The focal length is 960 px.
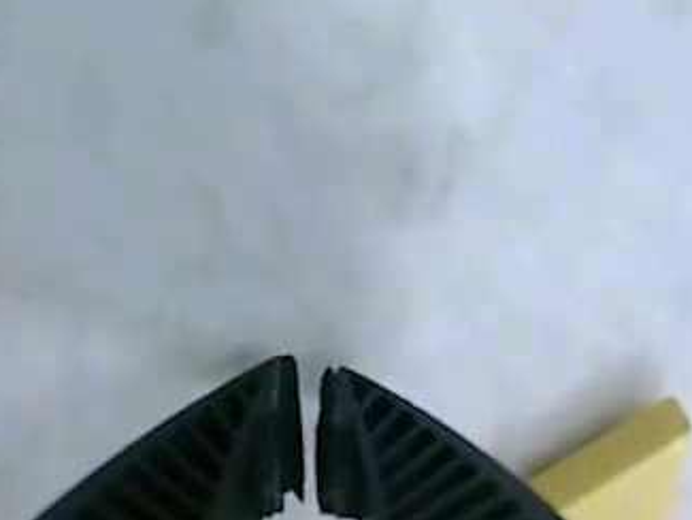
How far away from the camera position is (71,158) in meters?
0.113

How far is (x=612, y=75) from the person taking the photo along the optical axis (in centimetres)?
10.6

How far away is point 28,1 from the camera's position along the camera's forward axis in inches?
4.15

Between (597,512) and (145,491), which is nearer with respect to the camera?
(145,491)

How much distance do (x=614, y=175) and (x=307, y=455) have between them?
2.09 inches

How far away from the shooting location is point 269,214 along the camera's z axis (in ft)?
0.376

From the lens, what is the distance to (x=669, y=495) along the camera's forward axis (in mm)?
120

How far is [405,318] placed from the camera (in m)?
0.120

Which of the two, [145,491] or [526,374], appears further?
[526,374]

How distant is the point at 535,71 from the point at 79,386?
0.070m

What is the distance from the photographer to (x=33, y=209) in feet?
0.379

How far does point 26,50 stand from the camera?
0.108 metres

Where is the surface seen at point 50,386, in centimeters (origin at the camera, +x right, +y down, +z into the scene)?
(-3.9, 1.7, 12.6)

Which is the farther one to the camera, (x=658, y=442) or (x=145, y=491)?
(x=658, y=442)

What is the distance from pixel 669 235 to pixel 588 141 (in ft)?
0.051

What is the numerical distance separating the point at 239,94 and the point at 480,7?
2.8cm

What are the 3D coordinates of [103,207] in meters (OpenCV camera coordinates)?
(-0.029, -0.006, 0.115)

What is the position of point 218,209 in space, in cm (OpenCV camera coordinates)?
(-1.5, -0.6, 11.5)

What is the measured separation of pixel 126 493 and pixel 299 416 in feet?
0.091

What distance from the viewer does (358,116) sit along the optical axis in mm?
109
